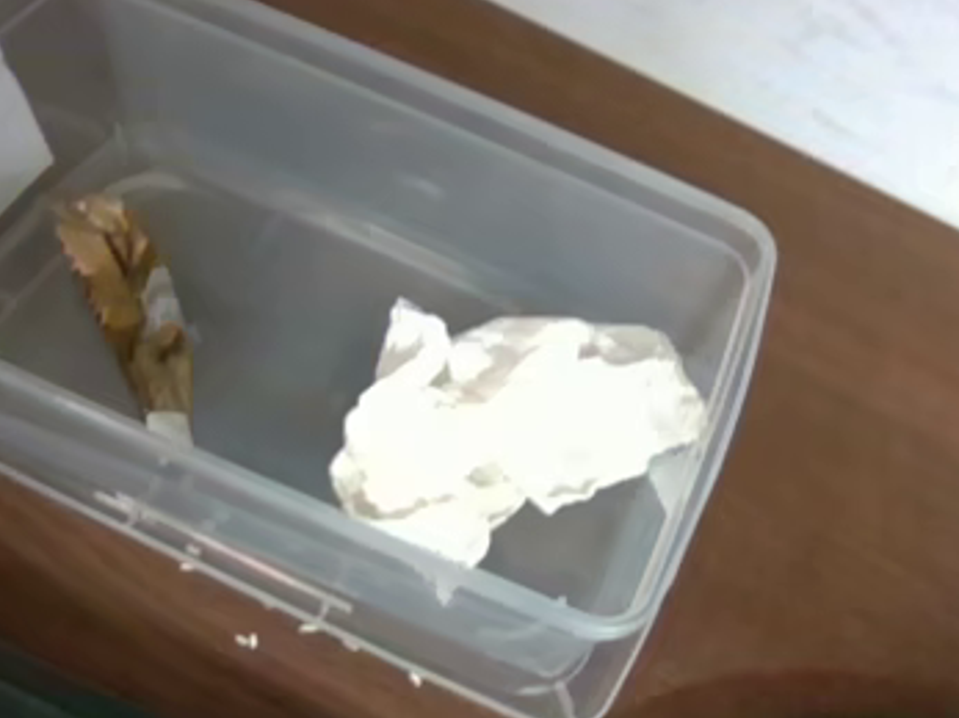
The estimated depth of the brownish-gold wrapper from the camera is 388 millimeters.
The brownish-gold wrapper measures 34 millimeters across.
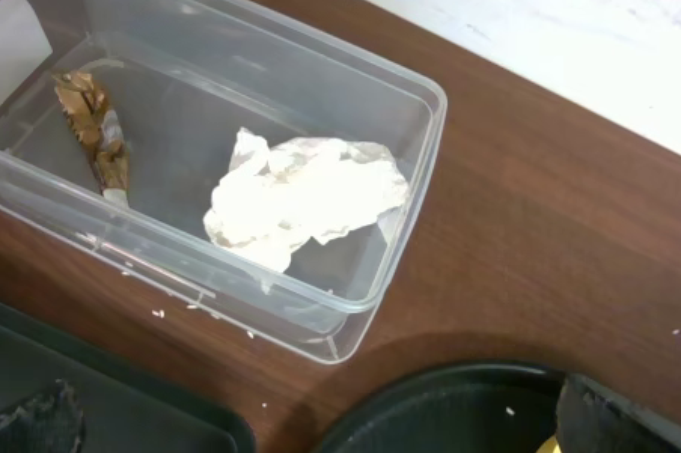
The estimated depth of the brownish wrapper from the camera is 387 millimeters.
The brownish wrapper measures 34 millimeters across.
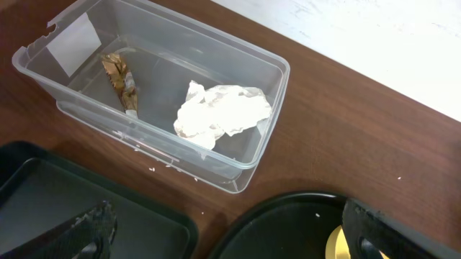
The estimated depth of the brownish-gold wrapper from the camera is 386 millimeters.
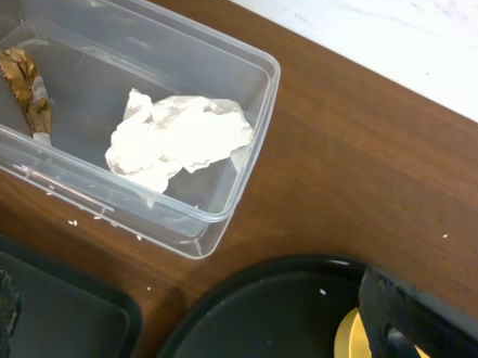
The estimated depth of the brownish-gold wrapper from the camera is 387 millimeters.
